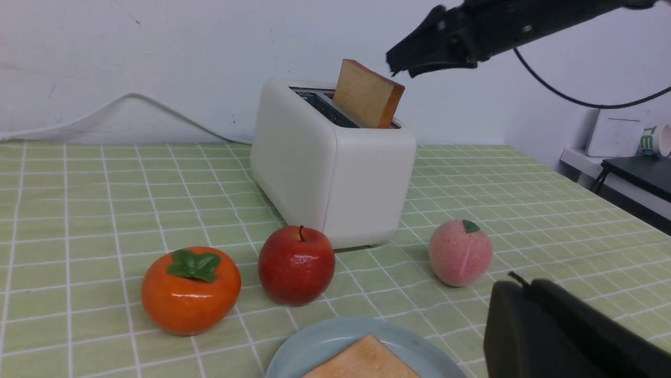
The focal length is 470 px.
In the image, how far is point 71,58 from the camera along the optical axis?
66.1 centimetres

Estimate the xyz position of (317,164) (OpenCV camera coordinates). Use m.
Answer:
(-0.022, -0.033, 0.507)

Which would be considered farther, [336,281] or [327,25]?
[327,25]

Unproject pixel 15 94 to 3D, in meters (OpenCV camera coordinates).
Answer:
(-0.444, -0.138, 0.652)

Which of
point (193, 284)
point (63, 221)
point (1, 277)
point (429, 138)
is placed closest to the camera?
point (193, 284)

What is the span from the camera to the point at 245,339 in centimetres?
42.8

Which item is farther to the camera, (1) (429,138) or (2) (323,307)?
(1) (429,138)

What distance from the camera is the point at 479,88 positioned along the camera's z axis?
3.462 feet

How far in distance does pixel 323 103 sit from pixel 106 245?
0.980ft

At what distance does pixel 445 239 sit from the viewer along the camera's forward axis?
0.555 metres

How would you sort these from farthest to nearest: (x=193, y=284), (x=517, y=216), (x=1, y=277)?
(x=517, y=216) > (x=1, y=277) > (x=193, y=284)

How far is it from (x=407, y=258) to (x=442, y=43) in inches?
10.93

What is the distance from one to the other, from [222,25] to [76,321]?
1.619 feet

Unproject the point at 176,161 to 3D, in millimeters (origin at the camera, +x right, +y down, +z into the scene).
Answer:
(-243, -49, 711)

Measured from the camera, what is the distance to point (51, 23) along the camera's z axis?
62.8 centimetres

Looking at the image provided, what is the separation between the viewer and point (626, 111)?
1.324 meters

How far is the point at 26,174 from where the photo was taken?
1.937 ft

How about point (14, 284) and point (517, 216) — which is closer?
point (14, 284)

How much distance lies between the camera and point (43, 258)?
0.464 meters

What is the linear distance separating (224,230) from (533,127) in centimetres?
92.9

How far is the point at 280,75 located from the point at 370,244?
1.240 feet

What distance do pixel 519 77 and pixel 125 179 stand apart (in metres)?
0.877

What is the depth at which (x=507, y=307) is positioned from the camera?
0.101 metres
